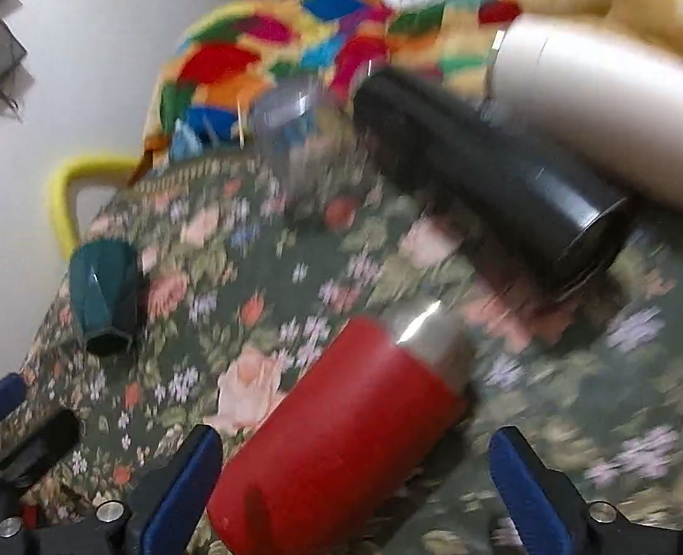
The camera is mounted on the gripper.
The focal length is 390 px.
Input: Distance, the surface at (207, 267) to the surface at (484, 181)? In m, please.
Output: 0.220 m.
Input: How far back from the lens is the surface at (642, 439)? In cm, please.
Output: 12.4 cm.
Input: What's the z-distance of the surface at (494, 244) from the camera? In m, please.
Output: 0.208 m.
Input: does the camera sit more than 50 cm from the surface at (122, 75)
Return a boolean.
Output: True
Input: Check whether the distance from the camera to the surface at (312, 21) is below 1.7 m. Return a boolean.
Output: True
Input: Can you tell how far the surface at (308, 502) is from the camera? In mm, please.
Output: 122 mm.
